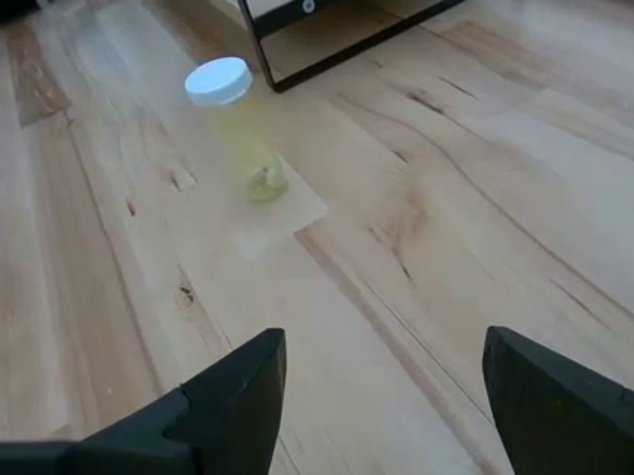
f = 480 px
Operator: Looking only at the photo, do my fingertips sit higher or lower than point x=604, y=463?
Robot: higher
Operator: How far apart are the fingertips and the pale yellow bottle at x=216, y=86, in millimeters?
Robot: 132 mm
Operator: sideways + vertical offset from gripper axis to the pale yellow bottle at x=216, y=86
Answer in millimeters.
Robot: left 59 mm / up 55 mm
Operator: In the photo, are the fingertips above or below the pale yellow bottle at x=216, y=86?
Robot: below
